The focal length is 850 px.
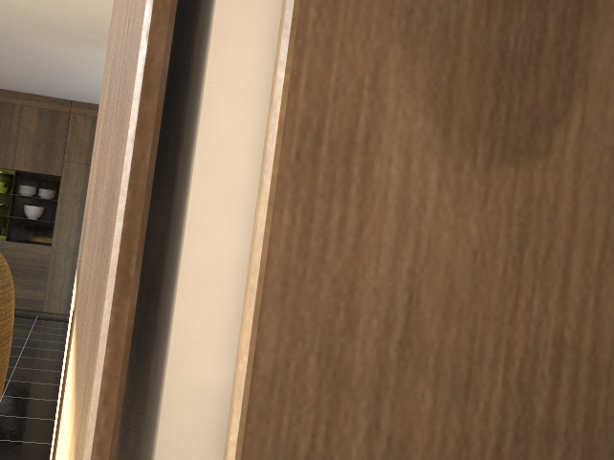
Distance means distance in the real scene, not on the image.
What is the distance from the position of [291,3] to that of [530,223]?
0.51 feet

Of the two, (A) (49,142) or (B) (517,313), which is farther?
(A) (49,142)

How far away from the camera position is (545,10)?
0.42 metres

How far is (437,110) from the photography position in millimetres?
401

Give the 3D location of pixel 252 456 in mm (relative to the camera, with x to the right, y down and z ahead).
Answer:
(-25, 101, 379)

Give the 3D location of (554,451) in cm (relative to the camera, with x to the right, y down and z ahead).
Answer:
(12, 11, 42)

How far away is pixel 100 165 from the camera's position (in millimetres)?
936

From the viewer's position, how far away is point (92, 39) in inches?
271

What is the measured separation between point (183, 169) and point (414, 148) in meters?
0.12

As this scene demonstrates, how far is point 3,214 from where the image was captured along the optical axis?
10.6 m

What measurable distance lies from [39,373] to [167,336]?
21.1 feet

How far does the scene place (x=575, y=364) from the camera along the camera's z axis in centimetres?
42

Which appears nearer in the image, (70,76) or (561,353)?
(561,353)

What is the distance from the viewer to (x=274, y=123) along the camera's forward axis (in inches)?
15.1

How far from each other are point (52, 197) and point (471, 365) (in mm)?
10958

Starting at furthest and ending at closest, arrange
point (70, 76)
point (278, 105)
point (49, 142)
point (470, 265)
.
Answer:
point (49, 142)
point (70, 76)
point (470, 265)
point (278, 105)

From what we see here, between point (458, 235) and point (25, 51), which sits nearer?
point (458, 235)

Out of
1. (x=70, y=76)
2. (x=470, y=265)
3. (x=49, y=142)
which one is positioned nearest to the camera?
(x=470, y=265)

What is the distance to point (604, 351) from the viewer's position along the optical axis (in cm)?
43

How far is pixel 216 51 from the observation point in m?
0.39

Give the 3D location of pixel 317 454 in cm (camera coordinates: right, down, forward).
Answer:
(0, 10, 39)

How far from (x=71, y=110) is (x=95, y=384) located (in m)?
10.5

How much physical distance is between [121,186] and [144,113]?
0.11 feet
